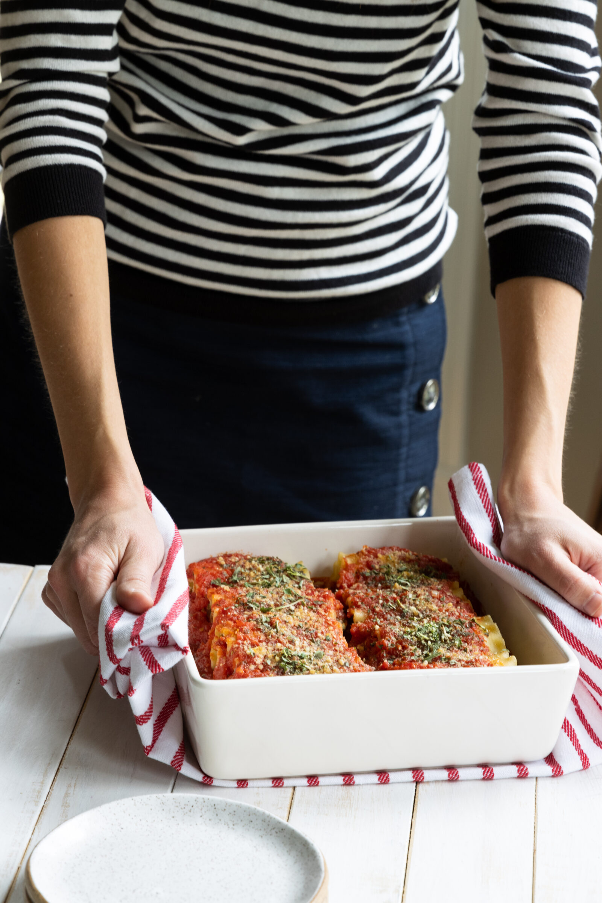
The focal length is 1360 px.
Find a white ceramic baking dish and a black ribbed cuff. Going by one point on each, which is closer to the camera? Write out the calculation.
White ceramic baking dish: pixel (387, 696), depth ~ 84.6 cm
Black ribbed cuff: pixel (539, 256), depth ~ 113.9 cm
Comparison: 84.6 < 113.9
Answer: white ceramic baking dish
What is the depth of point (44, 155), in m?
1.025
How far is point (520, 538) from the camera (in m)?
0.991
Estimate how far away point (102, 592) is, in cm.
89.1
